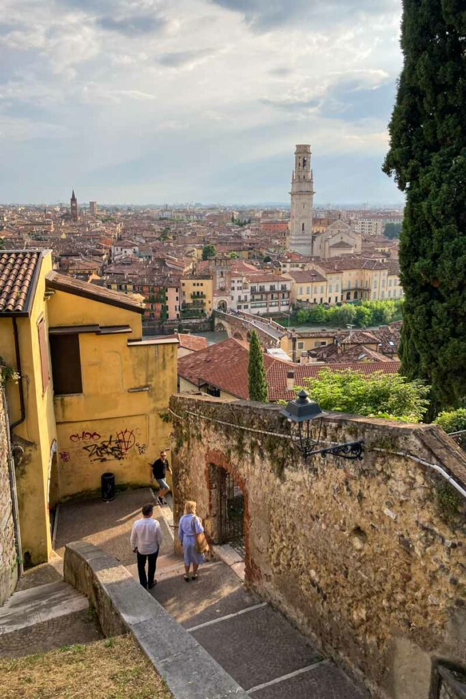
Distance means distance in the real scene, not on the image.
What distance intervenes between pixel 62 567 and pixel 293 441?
6.06 m

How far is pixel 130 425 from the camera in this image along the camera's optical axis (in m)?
13.8

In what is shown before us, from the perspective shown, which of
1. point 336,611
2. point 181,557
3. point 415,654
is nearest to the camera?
point 415,654

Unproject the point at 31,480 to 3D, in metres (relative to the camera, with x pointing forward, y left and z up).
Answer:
(10.29, 3.72, -2.41)

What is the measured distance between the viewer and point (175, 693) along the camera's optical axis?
4.49 metres

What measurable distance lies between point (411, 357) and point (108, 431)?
27.8 ft

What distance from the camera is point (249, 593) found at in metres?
8.18

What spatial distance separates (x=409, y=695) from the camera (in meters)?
5.27

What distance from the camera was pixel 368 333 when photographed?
164 feet

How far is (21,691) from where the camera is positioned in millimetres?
4719

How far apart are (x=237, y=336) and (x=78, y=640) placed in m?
63.5

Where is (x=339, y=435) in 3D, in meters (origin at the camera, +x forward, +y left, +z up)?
(5.88, -1.12, -0.91)

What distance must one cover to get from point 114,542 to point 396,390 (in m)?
6.48

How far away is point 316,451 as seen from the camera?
619cm

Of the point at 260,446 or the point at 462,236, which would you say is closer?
the point at 260,446

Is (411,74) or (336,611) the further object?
(411,74)

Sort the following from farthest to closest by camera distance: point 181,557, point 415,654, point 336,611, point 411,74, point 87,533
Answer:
point 411,74 > point 87,533 > point 181,557 > point 336,611 > point 415,654

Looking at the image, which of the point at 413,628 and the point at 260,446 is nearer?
the point at 413,628

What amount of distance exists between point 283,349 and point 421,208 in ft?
124

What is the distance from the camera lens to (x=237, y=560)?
30.0ft

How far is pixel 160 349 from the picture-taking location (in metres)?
13.9

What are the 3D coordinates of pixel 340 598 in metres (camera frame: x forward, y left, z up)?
(6.26, -1.20, -2.80)

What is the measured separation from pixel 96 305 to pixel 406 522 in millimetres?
9642
